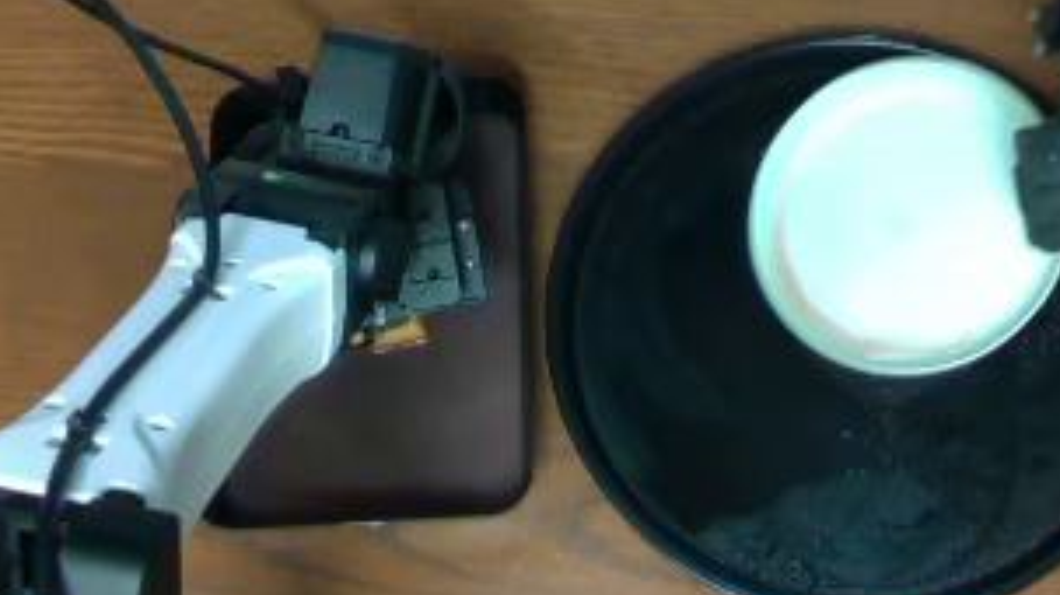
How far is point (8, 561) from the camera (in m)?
0.478
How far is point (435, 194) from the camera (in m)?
0.822
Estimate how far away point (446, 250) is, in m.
0.822
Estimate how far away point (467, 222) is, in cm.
84.4
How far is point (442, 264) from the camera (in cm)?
82.2
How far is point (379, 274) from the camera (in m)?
0.660
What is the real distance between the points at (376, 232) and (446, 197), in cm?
17.5
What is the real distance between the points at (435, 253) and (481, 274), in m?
0.032
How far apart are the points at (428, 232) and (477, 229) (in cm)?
3.2
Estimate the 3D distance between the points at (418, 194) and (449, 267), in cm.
4.1
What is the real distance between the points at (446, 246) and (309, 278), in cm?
22.5
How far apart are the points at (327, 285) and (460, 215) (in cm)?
24.4
